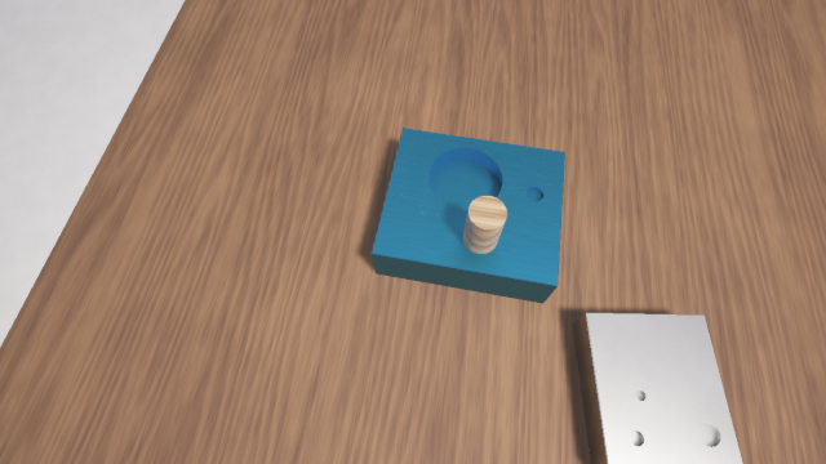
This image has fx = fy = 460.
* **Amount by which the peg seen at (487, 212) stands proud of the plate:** 3 cm
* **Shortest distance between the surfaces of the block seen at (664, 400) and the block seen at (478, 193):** 2 cm
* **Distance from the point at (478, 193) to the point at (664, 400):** 15 cm
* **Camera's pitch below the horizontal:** 64 degrees
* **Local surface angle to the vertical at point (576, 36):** 90 degrees
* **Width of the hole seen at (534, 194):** 1 cm
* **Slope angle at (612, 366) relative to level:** 0 degrees
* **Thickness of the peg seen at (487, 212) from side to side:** 2 cm
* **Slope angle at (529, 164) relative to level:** 0 degrees
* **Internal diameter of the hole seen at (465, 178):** 5 cm
